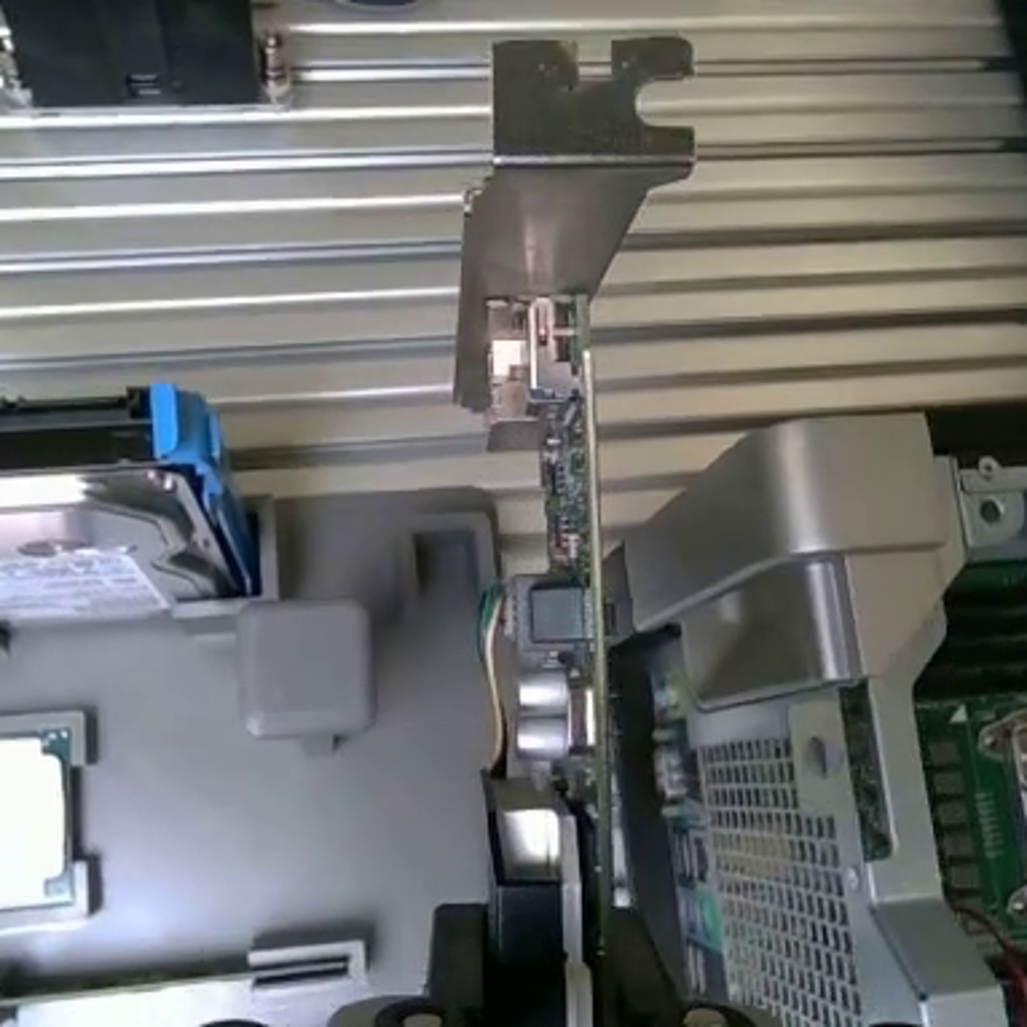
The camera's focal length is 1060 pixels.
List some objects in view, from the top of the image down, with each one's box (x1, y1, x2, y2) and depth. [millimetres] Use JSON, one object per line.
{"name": "round silver metal part", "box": [518, 668, 568, 716], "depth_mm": 146}
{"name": "round silver metal part", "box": [515, 713, 571, 762], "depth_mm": 145}

